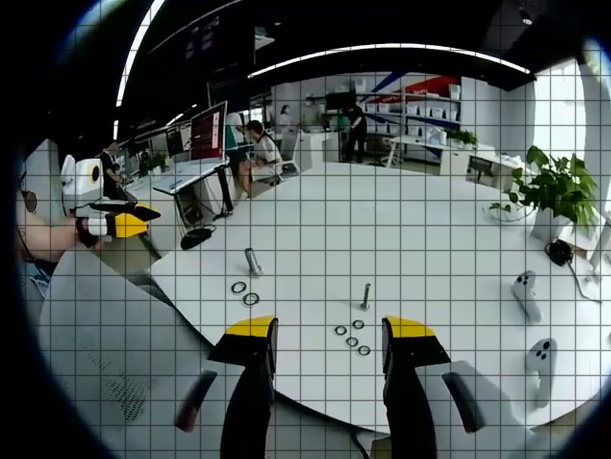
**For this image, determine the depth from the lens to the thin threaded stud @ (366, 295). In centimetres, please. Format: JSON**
{"estimate_cm": 30}

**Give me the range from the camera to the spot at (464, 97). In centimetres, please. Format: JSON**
{"estimate_cm": 340}

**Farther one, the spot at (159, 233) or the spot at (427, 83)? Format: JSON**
{"estimate": "spot at (427, 83)"}

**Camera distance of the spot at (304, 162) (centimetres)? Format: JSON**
{"estimate_cm": 389}

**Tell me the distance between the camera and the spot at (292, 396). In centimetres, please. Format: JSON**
{"estimate_cm": 20}

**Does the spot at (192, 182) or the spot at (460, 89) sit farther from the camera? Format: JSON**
{"estimate": "spot at (460, 89)"}

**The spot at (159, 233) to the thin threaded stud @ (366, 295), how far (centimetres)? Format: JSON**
{"estimate_cm": 197}

